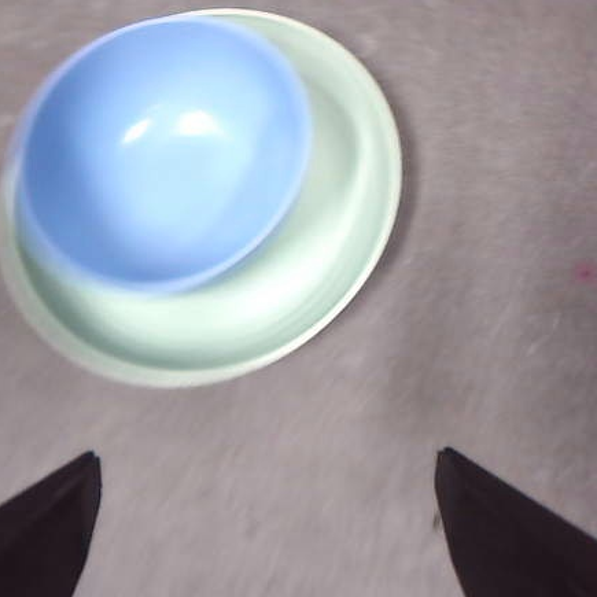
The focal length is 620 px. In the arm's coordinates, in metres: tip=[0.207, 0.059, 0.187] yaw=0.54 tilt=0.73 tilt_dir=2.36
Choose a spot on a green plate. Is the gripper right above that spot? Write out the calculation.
Green plate: pixel (218, 331)
Spot straight below the gripper: (347, 509)
Error right in the image ≈ -0.060 m
Error up in the image ≈ 0.085 m
Image right, in the arm's axes = (cos(yaw), sin(yaw)) = (cos(0.54), sin(0.54)) = (0.858, 0.514)
Image up, in the arm's axes = (-sin(yaw), cos(yaw)) = (-0.514, 0.858)
Move = error right × image right + error up × image up = -0.060 × (0.858, 0.514) + 0.085 × (-0.514, 0.858) = (-0.095, 0.042) m
Target = tip + move = (0.207, 0.059) + (-0.095, 0.042) = (0.112, 0.101) m
Distance to move = √((-0.095)² + 0.042²) = 0.104 m
Lined up (within 0.02 m)? 0.104 ≥ 0.02, so no
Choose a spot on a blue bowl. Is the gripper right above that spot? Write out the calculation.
Blue bowl: pixel (161, 148)
Spot straight below the gripper: (347, 509)
Error right in the image ≈ -0.096 m
Error up in the image ≈ 0.194 m
Image right, in the arm's axes = (cos(yaw), sin(yaw)) = (cos(0.54), sin(0.54)) = (0.858, 0.514)
Image up, in the arm's axes = (-sin(yaw), cos(yaw)) = (-0.514, 0.858)
Move = error right × image right + error up × image up = -0.096 × (0.858, 0.514) + 0.194 × (-0.514, 0.858) = (-0.182, 0.117) m
Target = tip + move = (0.207, 0.059) + (-0.182, 0.117) = (0.025, 0.176) m
Distance to move = √((-0.182)² + 0.117²) = 0.216 m
Lined up (within 0.02 m)? 0.216 ≥ 0.02, so no
